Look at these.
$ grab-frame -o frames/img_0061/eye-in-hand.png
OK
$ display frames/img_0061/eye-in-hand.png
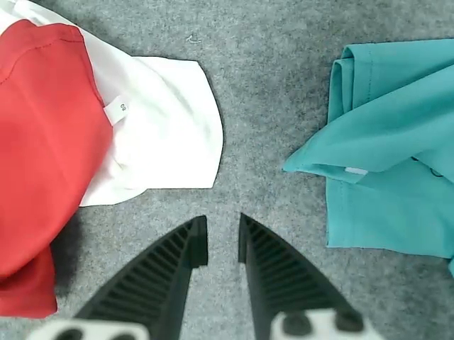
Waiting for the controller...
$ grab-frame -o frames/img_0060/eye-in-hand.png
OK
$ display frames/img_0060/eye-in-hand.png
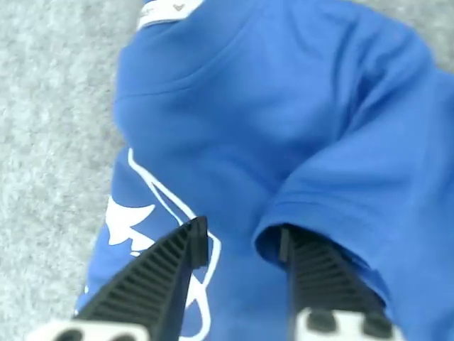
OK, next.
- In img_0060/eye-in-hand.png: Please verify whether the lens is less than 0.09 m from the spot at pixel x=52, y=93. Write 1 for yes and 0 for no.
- 0
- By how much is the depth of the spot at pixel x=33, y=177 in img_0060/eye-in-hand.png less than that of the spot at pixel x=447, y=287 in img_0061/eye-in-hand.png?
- 0.04 m
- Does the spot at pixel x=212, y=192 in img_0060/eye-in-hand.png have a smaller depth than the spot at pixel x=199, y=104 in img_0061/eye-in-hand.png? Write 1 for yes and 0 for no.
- 1
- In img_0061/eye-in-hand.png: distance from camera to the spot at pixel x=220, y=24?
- 0.23 m
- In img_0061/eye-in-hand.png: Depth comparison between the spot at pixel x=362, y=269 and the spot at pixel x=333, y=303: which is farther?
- The spot at pixel x=362, y=269
